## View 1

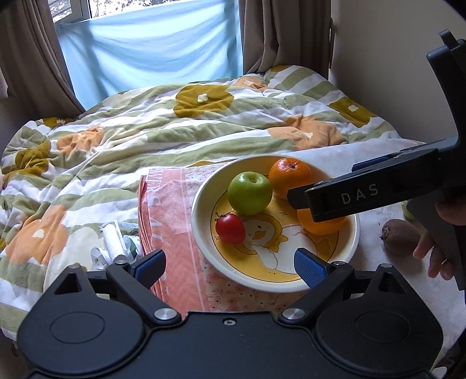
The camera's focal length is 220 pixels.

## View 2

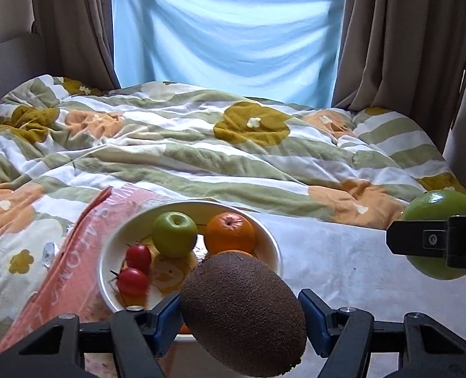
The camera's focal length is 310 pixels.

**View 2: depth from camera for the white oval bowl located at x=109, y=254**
12.9 inches.

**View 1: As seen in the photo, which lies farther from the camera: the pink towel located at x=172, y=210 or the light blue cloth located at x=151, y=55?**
The light blue cloth.

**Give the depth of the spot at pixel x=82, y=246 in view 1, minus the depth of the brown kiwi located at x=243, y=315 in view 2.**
14.1 inches.

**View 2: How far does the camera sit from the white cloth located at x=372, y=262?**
14.7 inches.

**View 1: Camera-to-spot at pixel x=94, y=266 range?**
17.1 inches.

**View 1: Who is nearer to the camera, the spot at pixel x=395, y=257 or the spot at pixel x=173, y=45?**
The spot at pixel x=395, y=257.

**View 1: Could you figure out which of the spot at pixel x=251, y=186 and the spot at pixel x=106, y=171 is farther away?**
The spot at pixel x=106, y=171.

